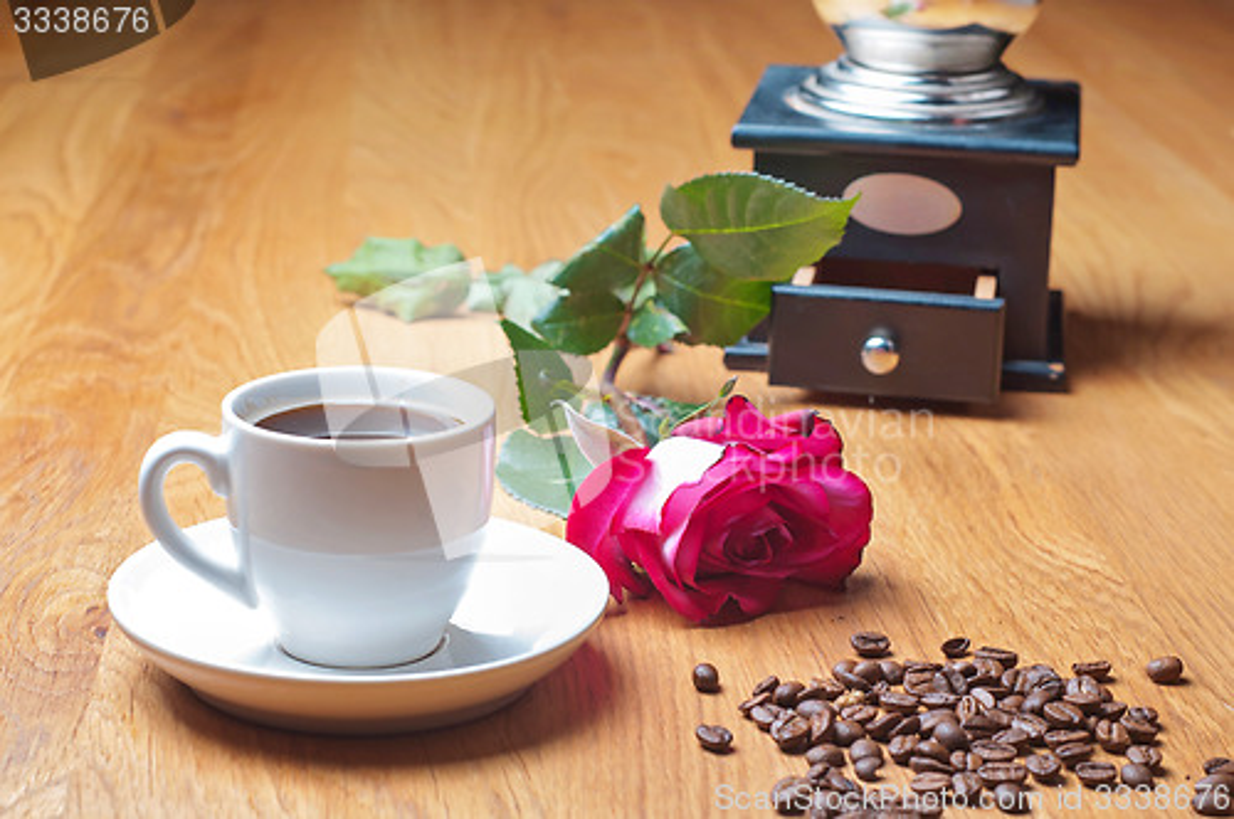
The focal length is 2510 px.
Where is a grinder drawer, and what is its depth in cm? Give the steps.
Position in the image: (889, 334)
Edges: (771, 331), (1000, 336)
Span in the image = √((1000 − 771)² + (336 − 331)²) = 229 px
Real span ≈ 8.1 cm
Depth = focal length × real span / span in the image = 2510 × 8.1 / 229 = 88.8 cm
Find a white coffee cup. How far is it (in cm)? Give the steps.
Position in the image: (341, 509)
Edges: (141, 497), (487, 519)
Span in the image = √((487 − 141)² + (519 − 497)²) = 347 px
Real span ≈ 8.5 cm
Depth = focal length × real span / span in the image = 2510 × 8.5 / 347 = 61.5 cm
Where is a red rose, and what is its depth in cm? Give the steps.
Position in the image: (726, 511)
Edges: (566, 531), (867, 494)
Span in the image = √((867 − 566)² + (531 − 494)²) = 303 px
Real span ≈ 8.5 cm
Depth = focal length × real span / span in the image = 2510 × 8.5 / 303 = 70.4 cm
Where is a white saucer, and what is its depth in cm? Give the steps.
Position in the image: (413, 696)
Edges: (141, 647), (596, 622)
Span in the image = √((596 − 141)² + (647 − 622)²) = 456 px
Real span ≈ 11.4 cm
Depth = focal length × real span / span in the image = 2510 × 11.4 / 456 = 62.8 cm
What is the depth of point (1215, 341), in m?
0.978
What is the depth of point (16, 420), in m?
0.848
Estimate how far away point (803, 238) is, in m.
0.797
